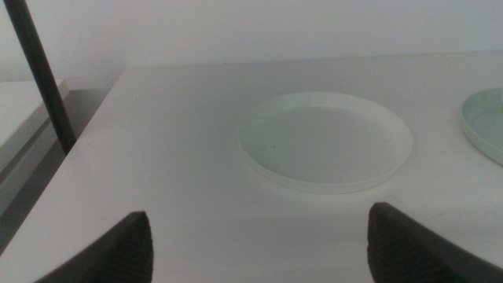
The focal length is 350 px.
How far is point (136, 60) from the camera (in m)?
0.620
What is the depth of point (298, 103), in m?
0.471
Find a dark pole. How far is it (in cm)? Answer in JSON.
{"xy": [49, 94], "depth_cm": 41.9}
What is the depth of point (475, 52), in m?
0.624
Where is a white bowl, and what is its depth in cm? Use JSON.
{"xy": [325, 141], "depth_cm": 40.6}
